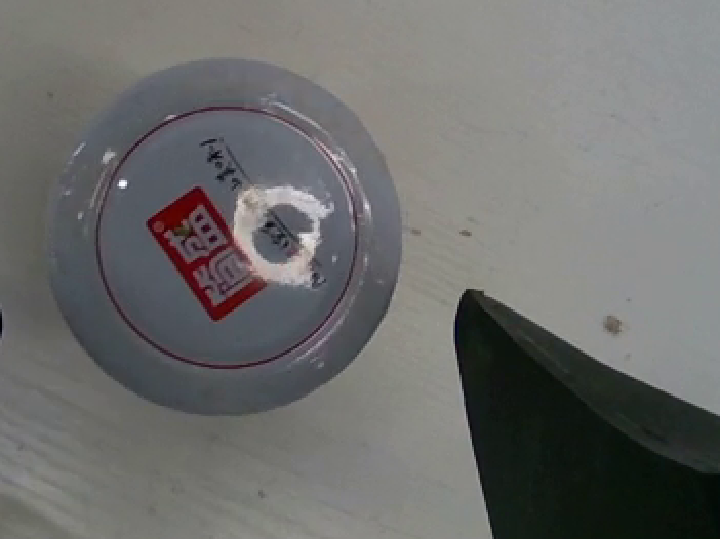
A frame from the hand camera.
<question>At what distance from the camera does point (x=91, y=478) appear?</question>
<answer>22.4 cm.</answer>
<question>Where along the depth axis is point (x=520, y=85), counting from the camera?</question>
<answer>24.5 cm.</answer>
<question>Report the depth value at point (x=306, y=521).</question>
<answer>24.1 cm.</answer>
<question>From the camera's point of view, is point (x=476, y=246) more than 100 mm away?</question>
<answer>Yes.</answer>
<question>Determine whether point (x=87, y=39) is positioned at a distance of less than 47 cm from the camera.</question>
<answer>Yes.</answer>
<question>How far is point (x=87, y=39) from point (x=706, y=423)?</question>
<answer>18.2 cm.</answer>
